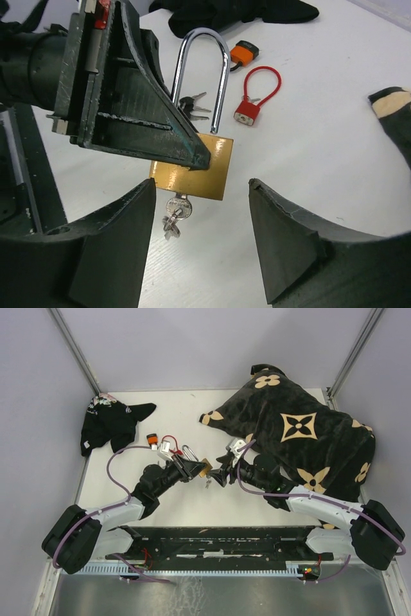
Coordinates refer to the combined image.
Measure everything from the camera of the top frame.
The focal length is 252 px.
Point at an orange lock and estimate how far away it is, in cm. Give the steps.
Pixel: (243, 52)
Edge pixels: (233, 48), (249, 64)
Span in pixels = sqrt((249 - 233)**2 + (64 - 48)**2) = 23 px
True span ~ 4.3 cm
Depth = focal length * true span / span in pixels = 252 * 4.3 / 23 = 47.1 cm
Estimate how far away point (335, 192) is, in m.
0.333
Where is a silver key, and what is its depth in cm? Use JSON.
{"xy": [178, 208], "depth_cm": 19.5}
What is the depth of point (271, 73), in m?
0.460
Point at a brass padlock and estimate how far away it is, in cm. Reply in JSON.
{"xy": [213, 181], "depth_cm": 17.5}
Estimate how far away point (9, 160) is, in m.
0.399
